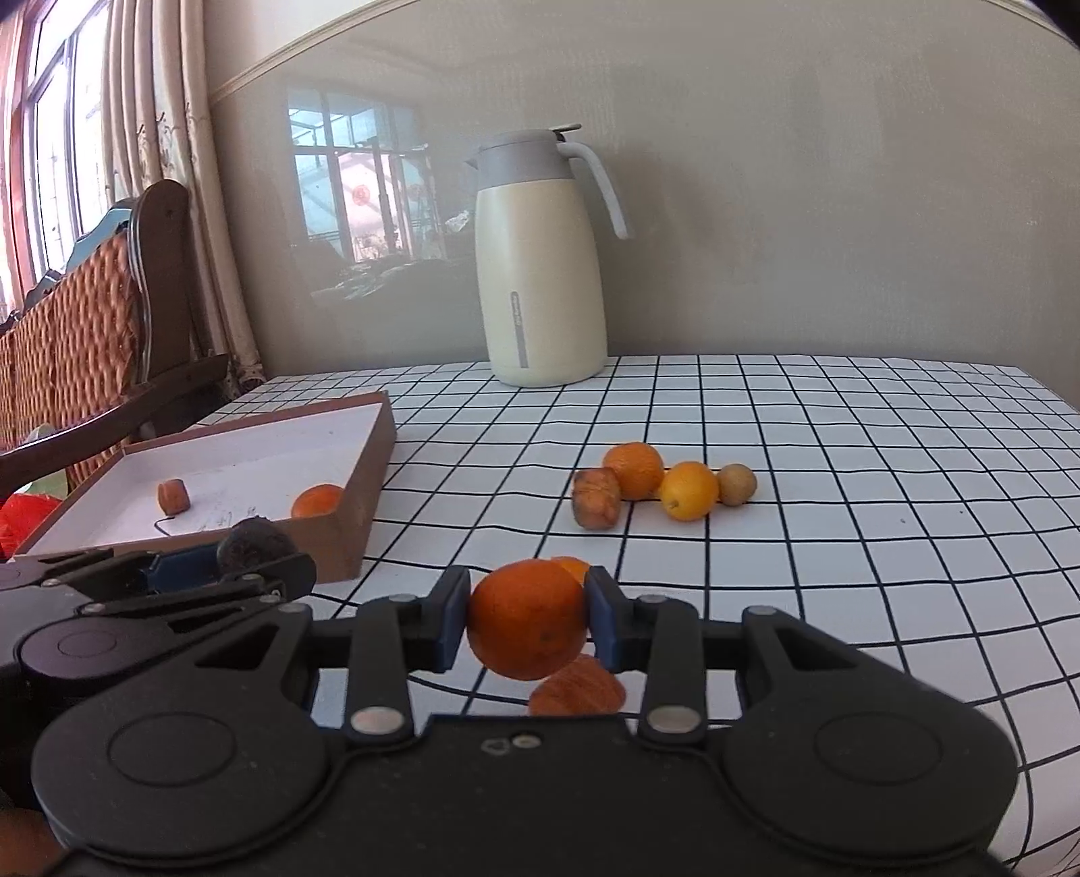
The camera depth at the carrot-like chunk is 27.9 cm.
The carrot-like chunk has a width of 2.9 cm.
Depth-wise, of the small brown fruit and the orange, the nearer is the orange.
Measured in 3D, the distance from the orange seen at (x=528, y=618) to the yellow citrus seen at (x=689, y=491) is 18.3 cm.
